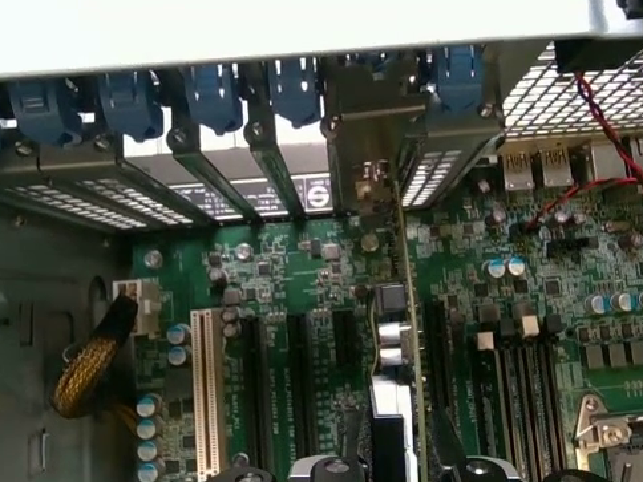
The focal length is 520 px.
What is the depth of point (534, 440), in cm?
23.0
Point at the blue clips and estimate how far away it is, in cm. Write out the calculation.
Pixel: (217, 96)
Endpoints: (189, 105), (237, 93)
Size in pixels = sqrt((237 - 189)^2 + (105 - 93)^2) = 49 px
Actual size ≈ 1.2 cm
Depth = focal length * actual size / size in pixels = 520 * 1.2 / 49 = 12.7 cm
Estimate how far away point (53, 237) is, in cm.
19.1
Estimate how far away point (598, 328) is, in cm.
24.0
